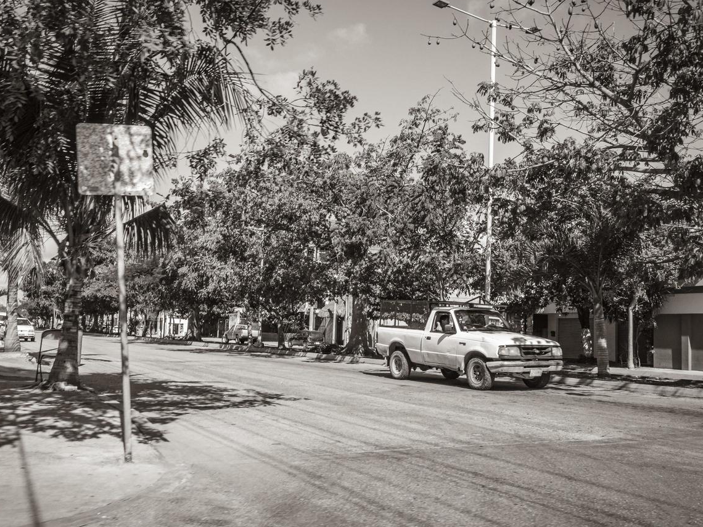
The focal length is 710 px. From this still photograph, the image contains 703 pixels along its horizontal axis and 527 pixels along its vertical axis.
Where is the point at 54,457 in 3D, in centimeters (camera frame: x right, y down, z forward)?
(-277, 181, 651)

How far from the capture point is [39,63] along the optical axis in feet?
25.8

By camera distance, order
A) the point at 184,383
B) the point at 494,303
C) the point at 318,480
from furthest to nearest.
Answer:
the point at 494,303, the point at 184,383, the point at 318,480

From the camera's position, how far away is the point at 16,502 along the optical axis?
5.06 metres

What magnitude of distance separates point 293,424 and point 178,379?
775 cm

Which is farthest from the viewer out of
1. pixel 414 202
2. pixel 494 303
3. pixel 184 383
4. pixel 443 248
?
pixel 494 303

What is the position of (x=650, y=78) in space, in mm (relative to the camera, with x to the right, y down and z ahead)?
(5777, -3582, 13886)

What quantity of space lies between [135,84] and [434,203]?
40.4ft

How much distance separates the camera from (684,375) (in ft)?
86.8

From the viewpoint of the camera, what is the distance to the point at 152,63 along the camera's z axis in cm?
969

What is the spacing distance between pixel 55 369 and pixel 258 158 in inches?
219

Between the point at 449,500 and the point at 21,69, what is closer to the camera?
the point at 449,500

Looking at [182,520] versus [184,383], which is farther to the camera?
[184,383]

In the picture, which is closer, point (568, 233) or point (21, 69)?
point (21, 69)

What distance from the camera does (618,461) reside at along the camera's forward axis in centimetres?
733

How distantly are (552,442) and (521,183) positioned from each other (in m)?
8.32

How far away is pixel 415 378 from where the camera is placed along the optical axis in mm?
19405

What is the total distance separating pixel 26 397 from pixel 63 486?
18.2 feet

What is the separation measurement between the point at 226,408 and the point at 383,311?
16353mm

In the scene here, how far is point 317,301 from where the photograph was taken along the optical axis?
35.2 meters

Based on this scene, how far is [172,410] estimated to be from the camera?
35.1 ft

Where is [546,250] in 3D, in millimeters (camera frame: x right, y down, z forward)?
(5984, -400, 21988)

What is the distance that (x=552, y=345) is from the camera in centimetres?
1628
